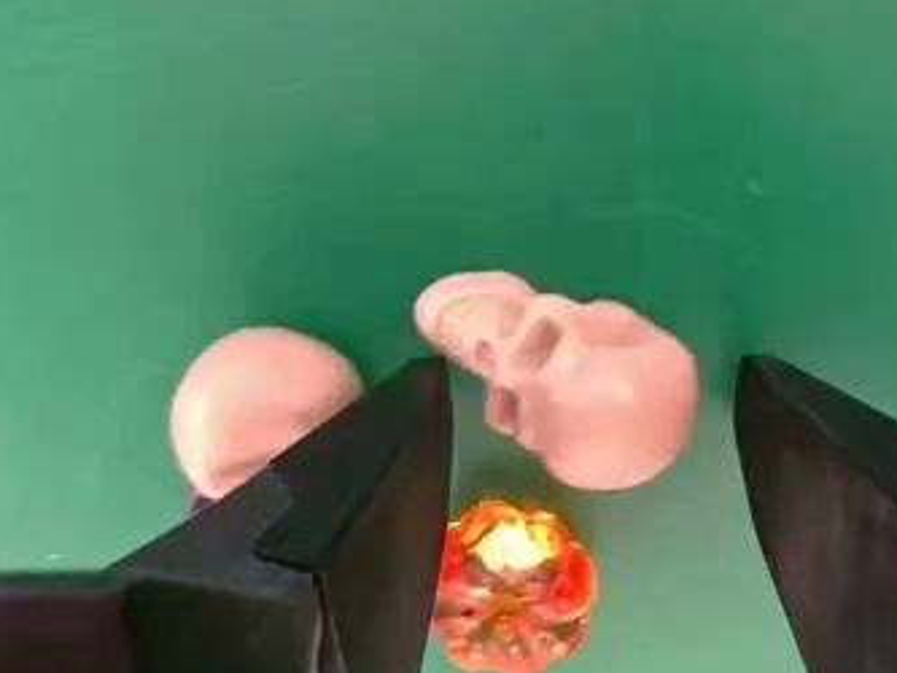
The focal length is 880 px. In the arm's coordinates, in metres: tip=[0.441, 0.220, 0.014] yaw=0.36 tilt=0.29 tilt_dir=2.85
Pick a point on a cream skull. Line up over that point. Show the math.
Cream skull: at (569, 383)
Going straight down, the gripper lands at: (593, 399)
Gap right in the image ≈ -0.001 m
Gap up in the image ≈ 0.007 m
Image right, in the arm's axes = (cos(yaw), sin(yaw)) = (cos(0.36), sin(0.36)) = (0.936, 0.352)
Image up, in the arm's axes = (-sin(yaw), cos(yaw)) = (-0.352, 0.936)
Move = gap right * image right + gap up * image up = -0.001 * (0.936, 0.352) + 0.007 * (-0.352, 0.936) = (-0.003, 0.006) m
New position = tip + move = (0.441, 0.220) + (-0.003, 0.006) = (0.438, 0.226) m
Distance to move = sqrt((-0.003)^2 + 0.006^2) = 0.007 m
Lined up before the move (within 0.02 m)? 0.007 < 0.02, so yes
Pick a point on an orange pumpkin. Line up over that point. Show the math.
Orange pumpkin: at (515, 582)
Going straight down, the gripper lands at: (593, 399)
Gap right in the image ≈ -0.008 m
Gap up in the image ≈ -0.022 m
Image right, in the arm's axes = (cos(yaw), sin(yaw)) = (cos(0.36), sin(0.36)) = (0.936, 0.352)
Image up, in the arm's axes = (-sin(yaw), cos(yaw)) = (-0.352, 0.936)
Move = gap right * image right + gap up * image up = -0.008 * (0.936, 0.352) + (-0.022) * (-0.352, 0.936) = (0.000, -0.023) m
New position = tip + move = (0.441, 0.220) + (0.000, -0.023) = (0.441, 0.197) m
Distance to move = sqrt(0.000^2 + (-0.023)^2) = 0.023 m
Lined up before the move (within 0.02 m)? 0.023 >= 0.02, so no
